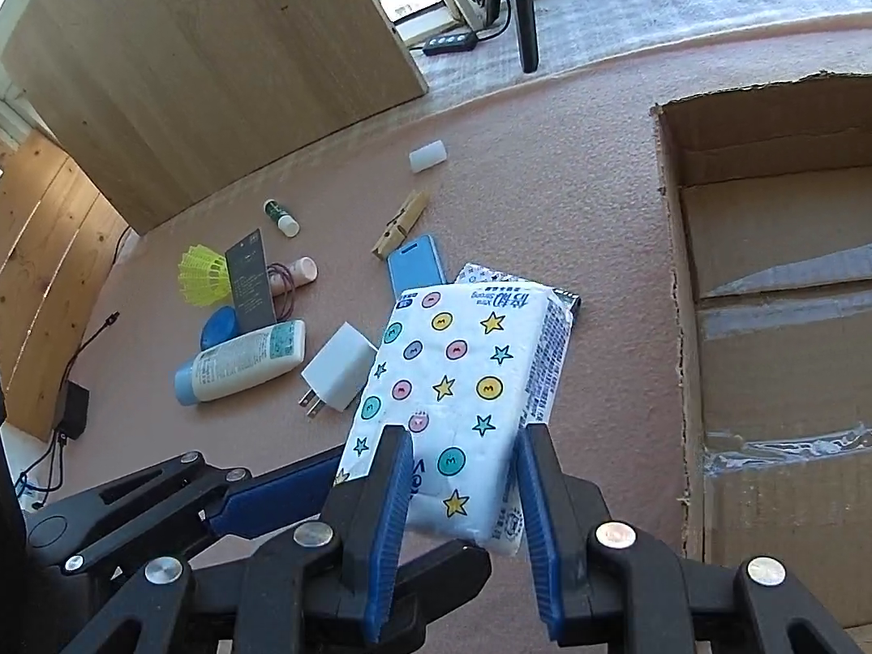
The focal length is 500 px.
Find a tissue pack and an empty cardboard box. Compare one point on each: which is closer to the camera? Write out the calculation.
Tissue pack: at (461, 373), depth ≈ 12.6 cm
Empty cardboard box: at (785, 89), depth ≈ 20.2 cm
Comparison: 12.6 < 20.2
Closer: tissue pack
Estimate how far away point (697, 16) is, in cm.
35.5
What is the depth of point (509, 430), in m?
0.12
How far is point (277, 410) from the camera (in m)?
0.34
